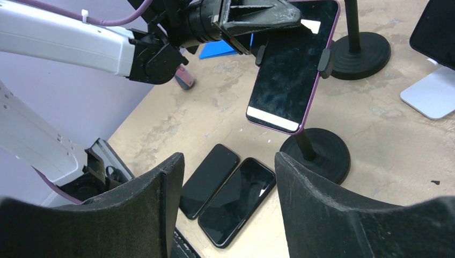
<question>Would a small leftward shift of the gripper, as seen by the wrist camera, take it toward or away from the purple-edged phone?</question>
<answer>away from</answer>
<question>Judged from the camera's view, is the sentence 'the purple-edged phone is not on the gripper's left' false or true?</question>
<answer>true</answer>
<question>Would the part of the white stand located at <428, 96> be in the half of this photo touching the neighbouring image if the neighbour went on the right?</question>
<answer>yes</answer>
